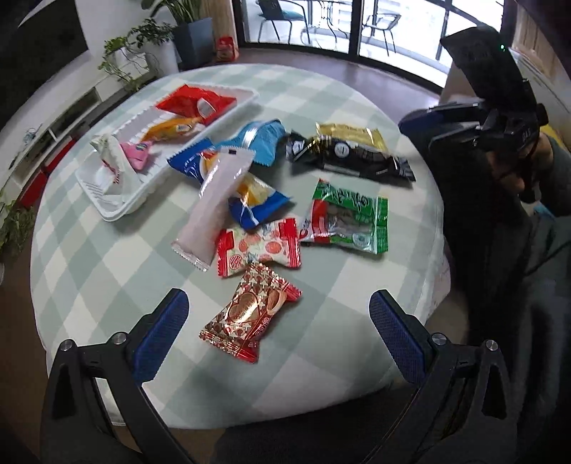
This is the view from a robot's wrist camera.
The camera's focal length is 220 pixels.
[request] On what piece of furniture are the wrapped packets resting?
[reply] On a table
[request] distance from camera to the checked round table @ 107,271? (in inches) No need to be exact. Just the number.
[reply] 8
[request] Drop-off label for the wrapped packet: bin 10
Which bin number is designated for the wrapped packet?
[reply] Bin 10
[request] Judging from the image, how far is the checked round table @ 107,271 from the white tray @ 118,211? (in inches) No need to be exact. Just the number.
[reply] 3
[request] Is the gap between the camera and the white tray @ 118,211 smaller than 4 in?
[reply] No
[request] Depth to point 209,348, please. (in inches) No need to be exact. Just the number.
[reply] 6
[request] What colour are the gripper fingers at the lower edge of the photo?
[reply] Black
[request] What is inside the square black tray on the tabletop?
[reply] The tray is white, not black; it holds wrapped packets.
